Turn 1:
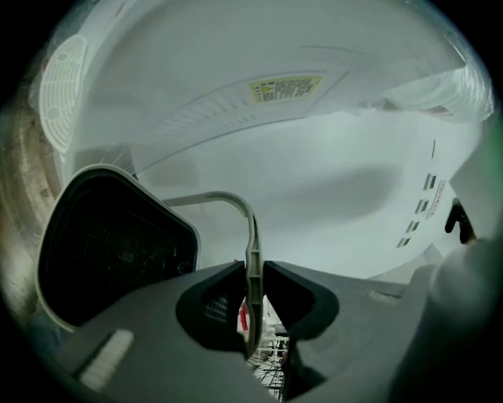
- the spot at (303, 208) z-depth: 35.7 cm
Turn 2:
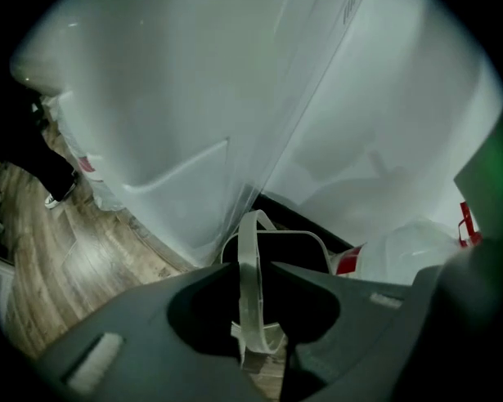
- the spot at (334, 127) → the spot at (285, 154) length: 12.5 cm
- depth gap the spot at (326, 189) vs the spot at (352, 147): 9.4 cm
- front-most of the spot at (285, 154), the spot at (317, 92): the spot at (317, 92)
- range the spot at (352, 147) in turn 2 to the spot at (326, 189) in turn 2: 12.7 cm
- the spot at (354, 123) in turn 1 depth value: 21.8 cm
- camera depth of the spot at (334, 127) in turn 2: 19.8 cm
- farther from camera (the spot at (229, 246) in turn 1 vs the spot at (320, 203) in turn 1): the spot at (229, 246) in turn 1
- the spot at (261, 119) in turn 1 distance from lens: 21.4 cm
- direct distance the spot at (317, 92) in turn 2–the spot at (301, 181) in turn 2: 20.9 cm
